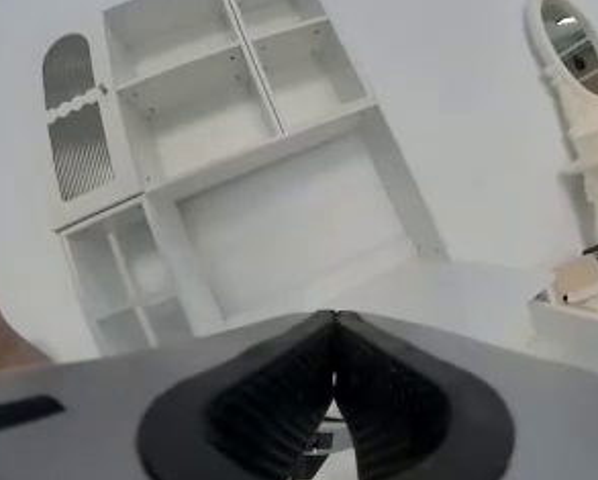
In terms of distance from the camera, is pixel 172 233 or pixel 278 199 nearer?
pixel 172 233

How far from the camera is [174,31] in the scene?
3.233ft

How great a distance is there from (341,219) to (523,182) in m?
0.77

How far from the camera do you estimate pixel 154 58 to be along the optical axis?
3.274 ft

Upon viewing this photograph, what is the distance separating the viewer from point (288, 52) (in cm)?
90.9

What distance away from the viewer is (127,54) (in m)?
0.93

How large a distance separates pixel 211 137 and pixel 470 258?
1036mm

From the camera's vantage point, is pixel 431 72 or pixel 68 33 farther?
pixel 431 72

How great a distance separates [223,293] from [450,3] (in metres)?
1.51

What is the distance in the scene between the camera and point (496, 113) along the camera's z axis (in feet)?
3.33

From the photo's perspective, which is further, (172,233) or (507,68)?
(507,68)

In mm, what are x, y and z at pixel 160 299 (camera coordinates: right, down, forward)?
(-405, 182, 899)

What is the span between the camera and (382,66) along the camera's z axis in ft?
3.28

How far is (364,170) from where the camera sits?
3.476 feet

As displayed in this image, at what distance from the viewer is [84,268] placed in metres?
0.83

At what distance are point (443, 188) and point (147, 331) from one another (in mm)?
1153

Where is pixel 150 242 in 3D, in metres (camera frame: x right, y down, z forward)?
(-0.516, 0.021, 1.050)

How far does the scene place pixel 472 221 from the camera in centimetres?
103.8

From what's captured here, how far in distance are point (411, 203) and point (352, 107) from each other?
0.35 metres

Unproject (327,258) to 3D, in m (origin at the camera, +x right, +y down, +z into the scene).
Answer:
(0.097, 0.065, 1.072)

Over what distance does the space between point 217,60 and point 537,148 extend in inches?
51.12
